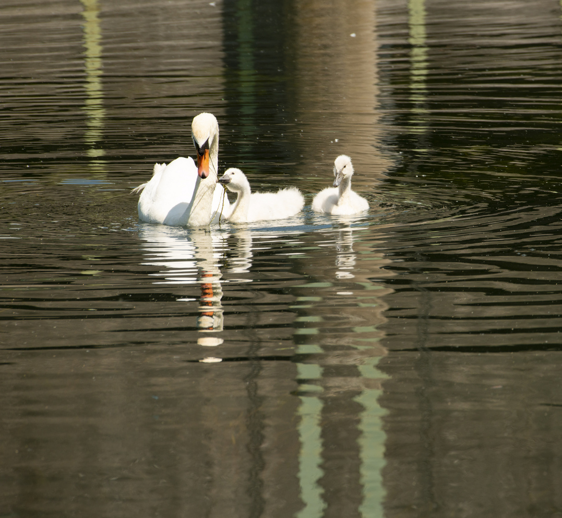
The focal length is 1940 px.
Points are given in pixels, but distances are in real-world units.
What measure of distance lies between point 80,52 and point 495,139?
32131 mm

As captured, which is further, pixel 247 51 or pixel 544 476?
pixel 247 51

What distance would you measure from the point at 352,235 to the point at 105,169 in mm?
8153

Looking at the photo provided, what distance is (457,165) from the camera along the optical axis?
24219mm

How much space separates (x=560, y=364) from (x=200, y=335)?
2.42 metres

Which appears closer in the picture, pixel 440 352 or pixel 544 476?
pixel 544 476

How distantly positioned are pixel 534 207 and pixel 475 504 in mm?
11250

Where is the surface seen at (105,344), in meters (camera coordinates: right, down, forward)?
(-1.07, 0.52, 11.79)

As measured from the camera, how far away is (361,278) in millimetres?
14406

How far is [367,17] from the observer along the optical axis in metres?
78.7

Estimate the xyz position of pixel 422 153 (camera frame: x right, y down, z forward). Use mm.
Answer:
(1902, -1420, 26141)

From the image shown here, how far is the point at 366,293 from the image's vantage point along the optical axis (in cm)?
1359

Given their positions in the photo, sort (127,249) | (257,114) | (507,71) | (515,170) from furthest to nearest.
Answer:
(507,71) → (257,114) → (515,170) → (127,249)

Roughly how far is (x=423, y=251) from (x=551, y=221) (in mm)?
2235

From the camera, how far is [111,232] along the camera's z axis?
18453mm

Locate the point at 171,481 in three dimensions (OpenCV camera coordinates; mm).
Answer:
(-481, 973, 8484)

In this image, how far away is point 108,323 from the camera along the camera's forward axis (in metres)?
12.5

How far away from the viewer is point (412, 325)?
39.8 feet

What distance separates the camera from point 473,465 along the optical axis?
340 inches

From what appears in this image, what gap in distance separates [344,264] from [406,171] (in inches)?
346

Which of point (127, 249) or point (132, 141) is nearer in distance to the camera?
point (127, 249)

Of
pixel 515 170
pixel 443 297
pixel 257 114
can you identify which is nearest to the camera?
pixel 443 297

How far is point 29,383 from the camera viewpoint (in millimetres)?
10680
